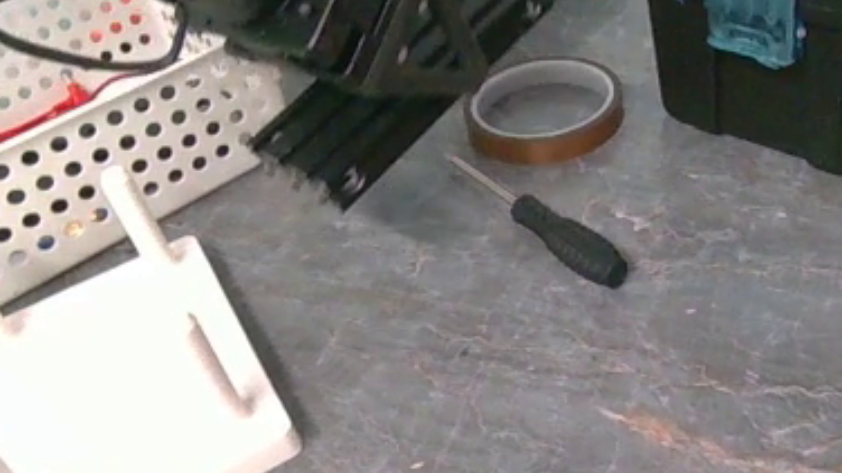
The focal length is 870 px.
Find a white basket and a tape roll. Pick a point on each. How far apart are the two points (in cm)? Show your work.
White basket: pixel (23, 211), depth ≈ 43.6 cm
Tape roll: pixel (556, 144), depth ≈ 47.2 cm
Difference in the image plane ≈ 27.3 cm
Depth difference = 47.2 - 43.6 = 3.6 cm
Straight-line distance = sqrt(difference in the image plane^2 + depth difference^2) = sqrt(27.3^2 + 3.6^2) = 27.5 cm
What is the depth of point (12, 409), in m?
0.377
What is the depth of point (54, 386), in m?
0.382
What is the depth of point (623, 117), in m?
0.498
